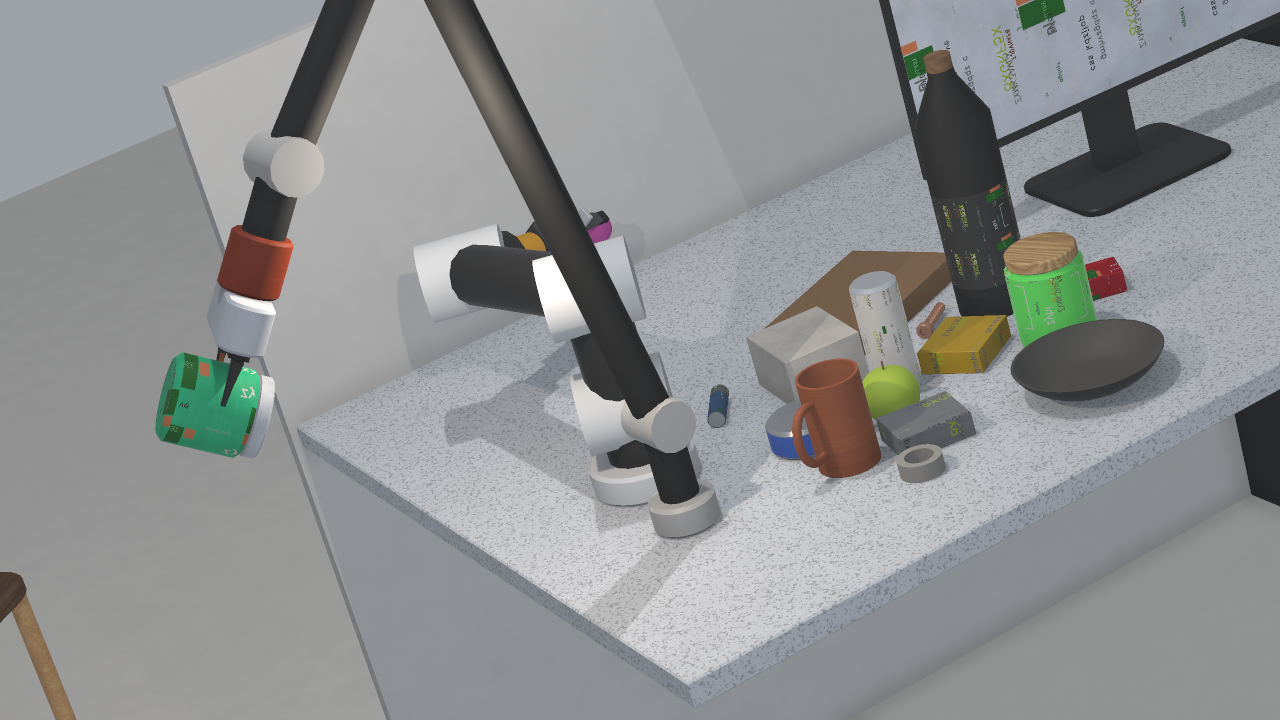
**Question:** Depth reading at the battery near (718, 406)? No need to be exact. Don't use digits.
**Answer:** Eleven feet

**Question:** Could you estimate how far the box near (926, 423) is from the camera? No need to be exact. Don't use digits.
**Answer:** Ten feet

**Question:** Which has the lower depth value, the spot at pixel (233, 424) or the spot at pixel (955, 267)?
**Answer:** The spot at pixel (233, 424)

**Question:** Could you estimate how far the mug near (835, 419) is from the camera? No need to be exact. Don't use digits.
**Answer:** Ten feet

**Question:** Distance from the spot at pixel (750, 35) to the mug near (835, 419)? No need to be exact. Don't use digits.
**Answer:** Three feet

**Question:** In this picture, how far from the camera is the can near (883, 322)? No need to be exact. Don't use digits.
**Answer:** Eleven feet

